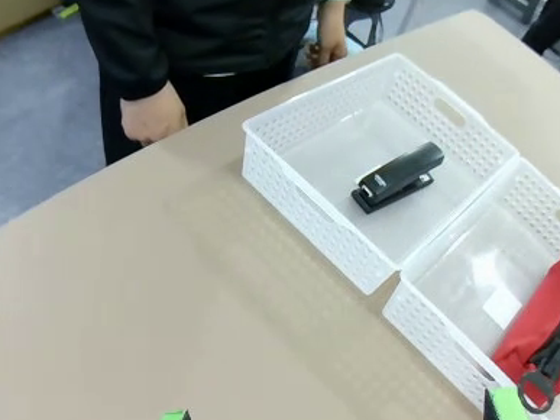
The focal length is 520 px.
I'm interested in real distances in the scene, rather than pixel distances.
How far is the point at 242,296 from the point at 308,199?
112 millimetres

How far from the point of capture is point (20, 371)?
0.394 meters

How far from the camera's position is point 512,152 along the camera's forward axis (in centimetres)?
61.9

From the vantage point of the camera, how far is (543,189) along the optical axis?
0.607m

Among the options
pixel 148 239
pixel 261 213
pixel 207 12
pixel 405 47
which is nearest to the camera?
pixel 148 239

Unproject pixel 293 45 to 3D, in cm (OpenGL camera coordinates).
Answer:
(1.9, 25.5, -78.9)

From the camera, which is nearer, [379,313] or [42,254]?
[42,254]

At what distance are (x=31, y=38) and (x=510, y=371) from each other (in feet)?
7.281

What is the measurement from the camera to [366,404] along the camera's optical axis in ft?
1.477

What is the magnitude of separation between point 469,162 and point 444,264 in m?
0.171

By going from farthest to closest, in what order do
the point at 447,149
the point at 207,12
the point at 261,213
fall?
the point at 447,149 > the point at 207,12 > the point at 261,213

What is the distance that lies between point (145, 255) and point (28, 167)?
4.472 feet

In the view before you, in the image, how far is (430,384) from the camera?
18.81 inches

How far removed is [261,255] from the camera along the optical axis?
1.716 feet

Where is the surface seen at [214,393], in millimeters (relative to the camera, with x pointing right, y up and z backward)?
(-56, -155, -426)

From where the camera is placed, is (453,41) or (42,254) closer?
(42,254)

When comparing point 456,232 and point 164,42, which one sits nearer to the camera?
point 456,232

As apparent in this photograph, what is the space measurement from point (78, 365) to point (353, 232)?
0.272m

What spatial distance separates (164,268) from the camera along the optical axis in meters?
0.488

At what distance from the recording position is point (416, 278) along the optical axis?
53.0 centimetres

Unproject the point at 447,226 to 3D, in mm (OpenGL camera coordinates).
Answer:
(169, -15, -513)

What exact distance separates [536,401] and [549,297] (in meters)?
0.139

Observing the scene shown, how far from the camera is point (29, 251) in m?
0.463
